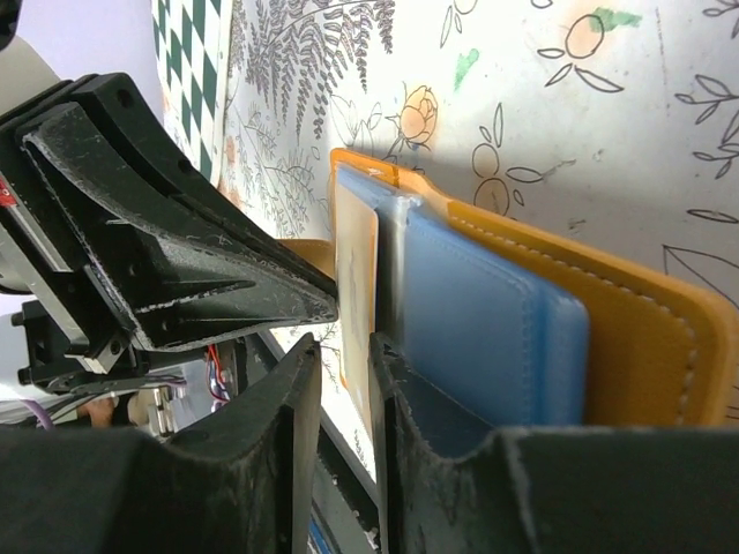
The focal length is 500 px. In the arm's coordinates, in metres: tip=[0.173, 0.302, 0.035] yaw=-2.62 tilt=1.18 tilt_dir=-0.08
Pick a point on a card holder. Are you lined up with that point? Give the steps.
Card holder: at (666, 331)
Where the gripper would land if lowered straight down: (428, 325)
Error right in the image ≈ 0.076 m
Error up in the image ≈ 0.029 m
Image right, in the arm's axes = (cos(yaw), sin(yaw)) = (cos(-2.62), sin(-2.62)) = (-0.867, -0.498)
Image up, in the arm's axes = (-sin(yaw), cos(yaw)) = (0.498, -0.867)
Move = error right · image right + error up · image up = 0.076 · (-0.867, -0.498) + 0.029 · (0.498, -0.867) = (-0.051, -0.063) m
Goal = tip + move = (0.173, 0.302) + (-0.051, -0.063) = (0.122, 0.239) m
Distance to move = √((-0.051)² + (-0.063)²) = 0.081 m
Lined up (within 0.02 m)? 0.081 ≥ 0.02, so no
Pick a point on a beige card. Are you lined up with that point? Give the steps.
Beige card: at (357, 222)
Where the gripper would land if lowered straight down: (428, 325)
Error right in the image ≈ -0.020 m
Error up in the image ≈ 0.031 m
Image right, in the arm's axes = (cos(yaw), sin(yaw)) = (cos(-2.62), sin(-2.62)) = (-0.867, -0.498)
Image up, in the arm's axes = (-sin(yaw), cos(yaw)) = (0.498, -0.867)
Move = error right · image right + error up · image up = -0.020 · (-0.867, -0.498) + 0.031 · (0.498, -0.867) = (0.033, -0.017) m
Goal = tip + move = (0.173, 0.302) + (0.033, -0.017) = (0.206, 0.285) m
Distance to move = √(0.033² + (-0.017)²) = 0.037 m
Lined up (within 0.02 m)? 0.037 ≥ 0.02, so no
